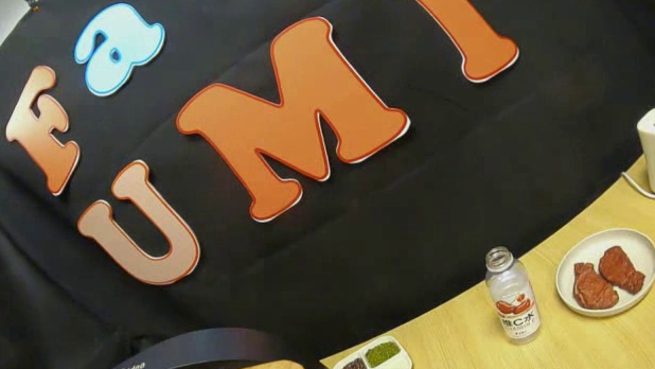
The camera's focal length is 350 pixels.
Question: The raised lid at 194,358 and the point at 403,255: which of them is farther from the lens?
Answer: the point at 403,255

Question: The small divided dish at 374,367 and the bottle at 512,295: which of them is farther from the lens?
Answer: the small divided dish

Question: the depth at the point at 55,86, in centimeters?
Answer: 60.9 centimeters

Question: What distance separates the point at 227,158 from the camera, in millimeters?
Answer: 633 millimeters

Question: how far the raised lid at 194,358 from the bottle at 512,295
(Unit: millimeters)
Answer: 424 millimeters

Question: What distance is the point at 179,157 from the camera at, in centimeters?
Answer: 63.6 centimeters

